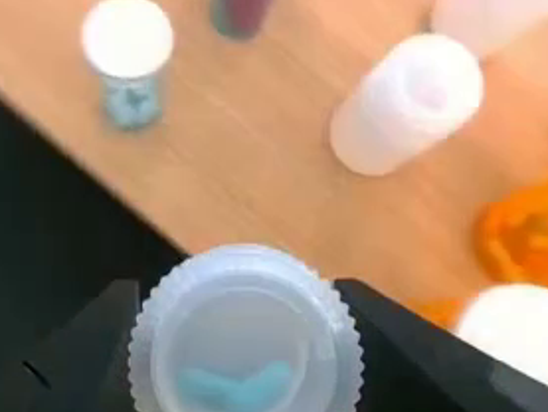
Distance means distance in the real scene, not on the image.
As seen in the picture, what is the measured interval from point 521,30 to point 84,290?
0.202m

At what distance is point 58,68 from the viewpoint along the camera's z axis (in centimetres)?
24.3

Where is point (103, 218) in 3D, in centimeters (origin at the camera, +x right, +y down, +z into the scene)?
(-7.7, 0.6, 28.2)

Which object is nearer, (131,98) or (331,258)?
(131,98)

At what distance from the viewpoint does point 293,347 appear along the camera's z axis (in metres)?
0.083

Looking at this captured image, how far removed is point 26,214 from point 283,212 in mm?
116

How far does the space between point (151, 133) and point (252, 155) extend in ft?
0.131

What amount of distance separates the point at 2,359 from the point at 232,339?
217mm

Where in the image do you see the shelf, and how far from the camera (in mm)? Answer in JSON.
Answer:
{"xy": [214, 151], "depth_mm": 249}

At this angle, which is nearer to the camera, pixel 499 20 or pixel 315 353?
pixel 315 353

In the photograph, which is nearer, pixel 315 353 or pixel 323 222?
pixel 315 353

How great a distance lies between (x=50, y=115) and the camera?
0.786ft

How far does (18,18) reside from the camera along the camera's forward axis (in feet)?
0.797

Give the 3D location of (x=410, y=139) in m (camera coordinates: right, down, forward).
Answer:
(0.043, -0.021, 0.212)

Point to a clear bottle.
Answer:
(246,363)

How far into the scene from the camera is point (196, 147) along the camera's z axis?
0.248 meters

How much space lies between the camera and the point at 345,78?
0.264 meters

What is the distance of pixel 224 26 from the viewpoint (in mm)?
251

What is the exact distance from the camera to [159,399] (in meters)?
0.080
